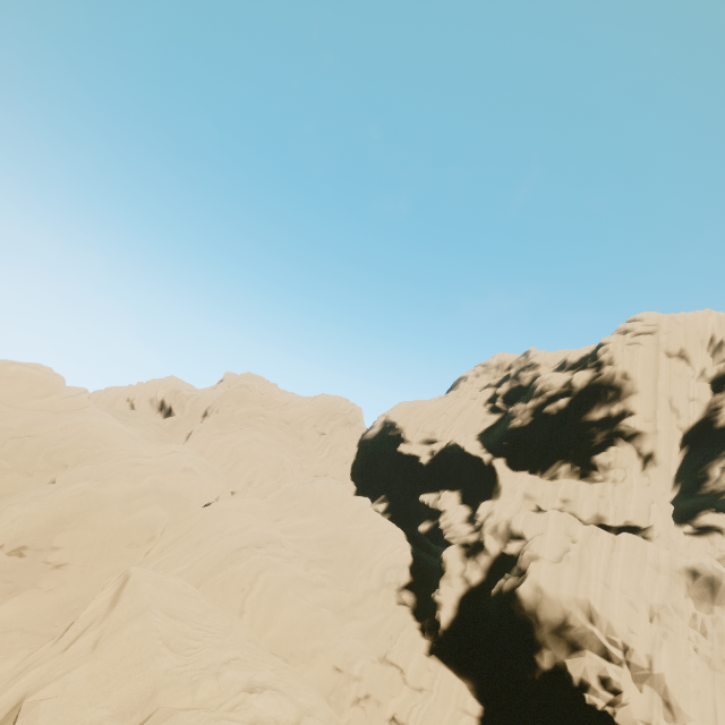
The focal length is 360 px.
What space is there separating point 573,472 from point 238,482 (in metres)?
30.0

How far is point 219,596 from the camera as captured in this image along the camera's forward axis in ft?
73.1

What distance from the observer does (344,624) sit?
1032 inches

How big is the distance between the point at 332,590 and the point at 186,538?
11.4m

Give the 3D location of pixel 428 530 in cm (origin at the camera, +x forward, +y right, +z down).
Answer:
(3388, 619, 1572)

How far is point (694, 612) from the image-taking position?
20.6 meters

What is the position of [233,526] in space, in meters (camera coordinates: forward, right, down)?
(25.86, -9.17, 11.68)

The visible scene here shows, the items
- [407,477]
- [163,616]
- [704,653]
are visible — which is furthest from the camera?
[407,477]

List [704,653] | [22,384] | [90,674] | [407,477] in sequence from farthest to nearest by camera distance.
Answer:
1. [407,477]
2. [22,384]
3. [704,653]
4. [90,674]

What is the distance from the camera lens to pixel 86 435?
91.7 ft

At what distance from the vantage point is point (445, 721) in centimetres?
2200

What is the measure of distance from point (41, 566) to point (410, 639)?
2375 centimetres

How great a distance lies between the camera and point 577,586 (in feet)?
70.1

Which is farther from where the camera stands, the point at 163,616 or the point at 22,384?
the point at 22,384

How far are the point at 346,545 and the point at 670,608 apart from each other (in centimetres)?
2184

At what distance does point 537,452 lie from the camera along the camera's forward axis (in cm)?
3200

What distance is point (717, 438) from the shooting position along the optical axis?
2878cm

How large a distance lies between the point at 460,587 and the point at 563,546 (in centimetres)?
798

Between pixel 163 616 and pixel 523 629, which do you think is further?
pixel 523 629

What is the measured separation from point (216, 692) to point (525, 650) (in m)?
24.5

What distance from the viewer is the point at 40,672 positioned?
5820mm

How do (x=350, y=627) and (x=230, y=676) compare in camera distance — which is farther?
(x=350, y=627)

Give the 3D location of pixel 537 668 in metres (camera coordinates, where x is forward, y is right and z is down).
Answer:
(21.64, 10.45, 18.29)
